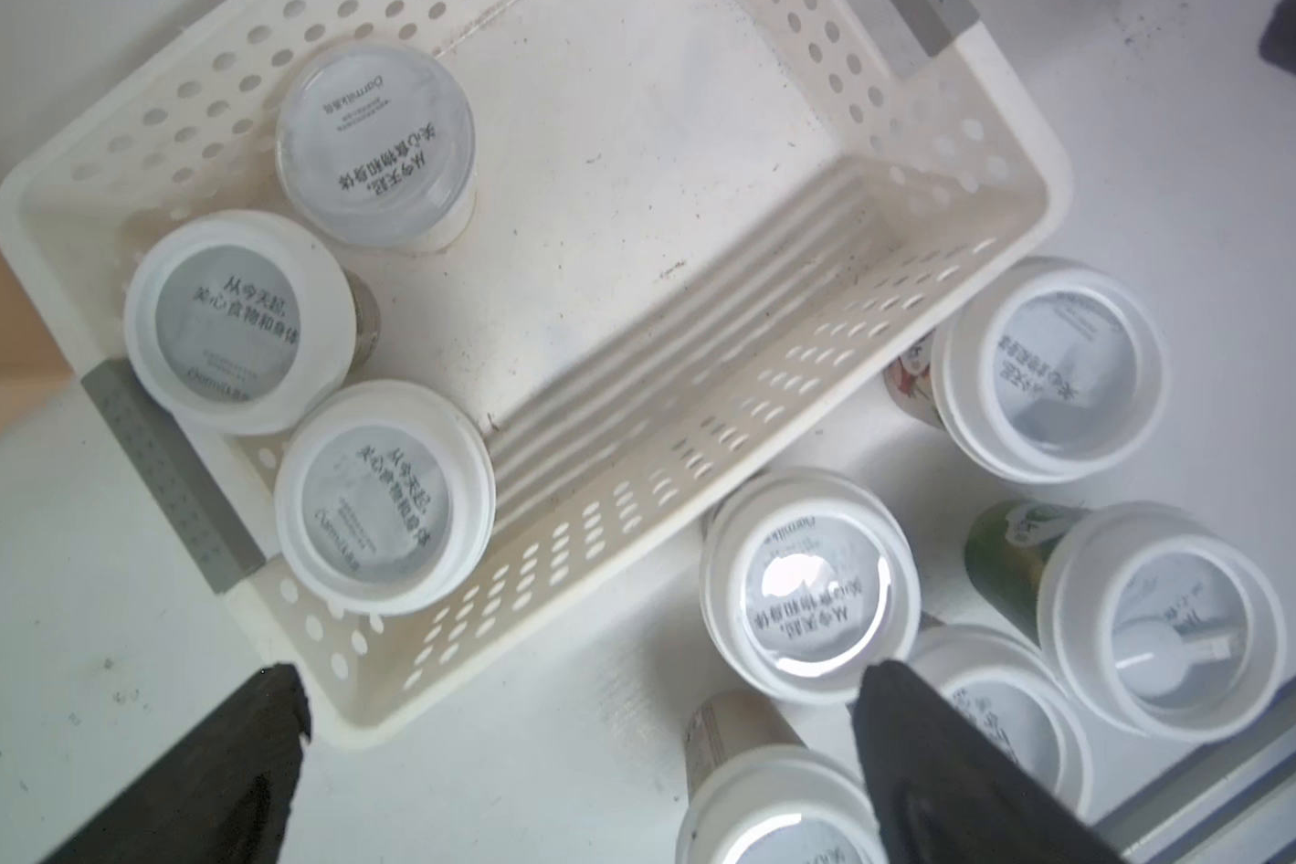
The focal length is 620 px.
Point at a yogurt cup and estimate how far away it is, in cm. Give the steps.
Position in the image: (1147, 609)
Edge pixels: (1066, 686), (1192, 518)
Size in pixels = sqrt((1192 - 1066)**2 + (686 - 518)**2) = 210 px
Real size ~ 6.6 cm
Depth = focal length * real size / size in pixels = 620 * 6.6 / 210 = 19.5 cm
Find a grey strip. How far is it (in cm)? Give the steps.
Position in the image: (222, 548)
Edge pixels: (101, 363), (242, 578)
Size in pixels = sqrt((242 - 101)**2 + (578 - 363)**2) = 257 px
Real size ~ 7.8 cm
Depth = focal length * real size / size in pixels = 620 * 7.8 / 257 = 18.8 cm
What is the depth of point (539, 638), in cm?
27.6
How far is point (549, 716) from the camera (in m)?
0.275
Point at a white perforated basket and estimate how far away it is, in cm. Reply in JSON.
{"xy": [745, 205], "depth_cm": 27.6}
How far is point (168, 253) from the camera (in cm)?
19.9
